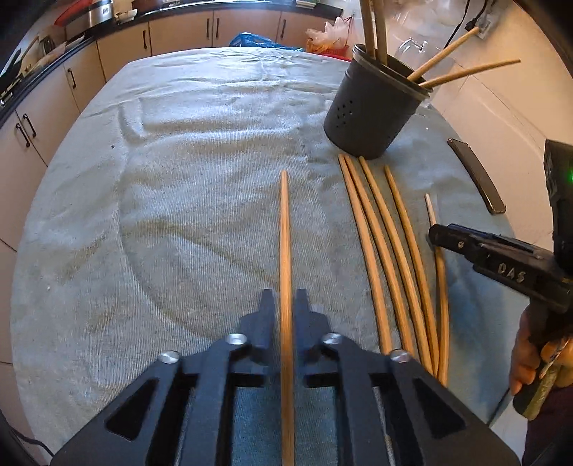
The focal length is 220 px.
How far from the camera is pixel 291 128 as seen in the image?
204 mm

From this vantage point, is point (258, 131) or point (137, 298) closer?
point (137, 298)

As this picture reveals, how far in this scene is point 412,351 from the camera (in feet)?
0.406

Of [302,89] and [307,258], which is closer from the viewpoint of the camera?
[307,258]

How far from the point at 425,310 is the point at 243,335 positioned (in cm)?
14.3

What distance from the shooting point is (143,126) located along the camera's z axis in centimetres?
17.5

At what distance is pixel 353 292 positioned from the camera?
5.57 inches

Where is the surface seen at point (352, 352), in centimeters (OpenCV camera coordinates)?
(2.4, 4.0, 6.8)

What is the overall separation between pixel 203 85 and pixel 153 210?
201 mm

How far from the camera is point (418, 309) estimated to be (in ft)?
0.451

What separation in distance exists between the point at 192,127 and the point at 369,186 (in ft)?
0.586

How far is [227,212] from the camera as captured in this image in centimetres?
15.0

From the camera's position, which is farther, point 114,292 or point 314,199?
point 314,199

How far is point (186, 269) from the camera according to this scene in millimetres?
127

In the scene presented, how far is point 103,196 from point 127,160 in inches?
1.62

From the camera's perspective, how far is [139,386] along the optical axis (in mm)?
46

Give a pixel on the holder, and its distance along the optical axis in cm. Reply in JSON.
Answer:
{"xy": [371, 108], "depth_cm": 15.4}

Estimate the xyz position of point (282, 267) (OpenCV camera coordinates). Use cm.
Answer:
(-0.2, 1.8, 13.8)
